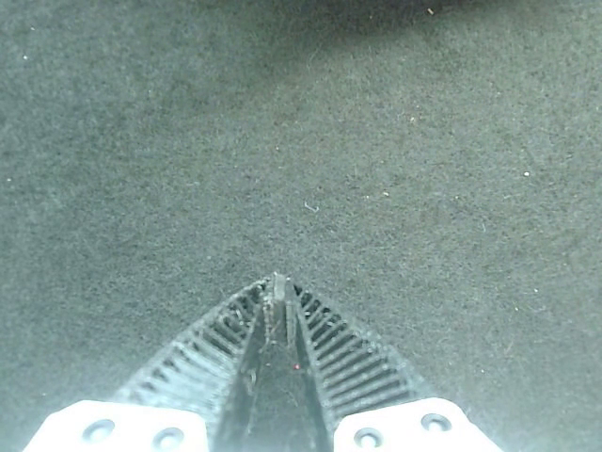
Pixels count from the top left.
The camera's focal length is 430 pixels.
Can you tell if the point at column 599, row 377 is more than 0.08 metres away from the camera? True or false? true
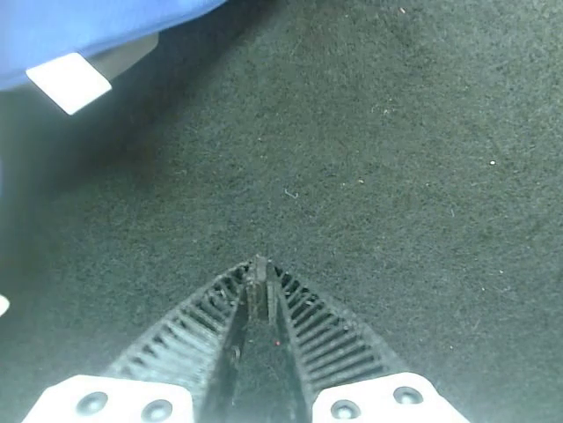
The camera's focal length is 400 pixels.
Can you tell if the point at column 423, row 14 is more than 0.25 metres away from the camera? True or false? false
